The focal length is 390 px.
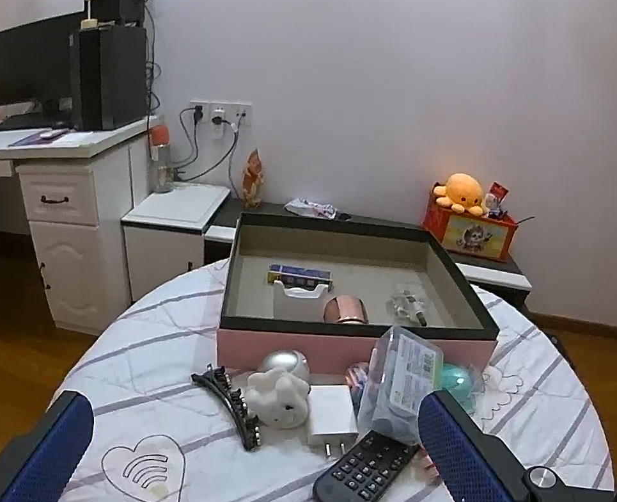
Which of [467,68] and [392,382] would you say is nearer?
[392,382]

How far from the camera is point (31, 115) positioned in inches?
52.31

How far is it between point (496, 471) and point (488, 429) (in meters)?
0.31

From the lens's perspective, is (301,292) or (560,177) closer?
(301,292)

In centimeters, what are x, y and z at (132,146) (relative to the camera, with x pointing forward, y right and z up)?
(124.8, -60.5, 37.5)

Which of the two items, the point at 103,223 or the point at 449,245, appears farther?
the point at 449,245

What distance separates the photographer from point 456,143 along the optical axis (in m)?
1.46

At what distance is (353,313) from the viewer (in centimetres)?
38.3

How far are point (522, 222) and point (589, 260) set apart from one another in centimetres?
50.3

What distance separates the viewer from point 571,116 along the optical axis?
1.34 meters

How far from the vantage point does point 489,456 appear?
0.07 metres

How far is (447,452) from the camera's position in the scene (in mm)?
89

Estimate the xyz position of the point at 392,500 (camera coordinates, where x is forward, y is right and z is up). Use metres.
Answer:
(0.249, 0.070, -0.183)

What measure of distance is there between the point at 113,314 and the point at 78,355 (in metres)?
0.21

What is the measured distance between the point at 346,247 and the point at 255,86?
3.500 ft

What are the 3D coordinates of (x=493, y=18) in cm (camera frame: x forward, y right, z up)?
(121.7, 74.8, 90.0)

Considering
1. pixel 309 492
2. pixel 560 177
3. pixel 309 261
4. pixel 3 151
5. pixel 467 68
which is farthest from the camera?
pixel 560 177

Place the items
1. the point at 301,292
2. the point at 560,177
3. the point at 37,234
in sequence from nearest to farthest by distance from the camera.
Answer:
1. the point at 301,292
2. the point at 37,234
3. the point at 560,177

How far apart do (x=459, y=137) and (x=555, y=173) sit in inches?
19.70

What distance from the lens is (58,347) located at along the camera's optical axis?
1211 mm

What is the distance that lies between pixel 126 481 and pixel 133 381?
0.338 ft

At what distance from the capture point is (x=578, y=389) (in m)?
0.38

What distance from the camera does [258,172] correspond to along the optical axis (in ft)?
4.78
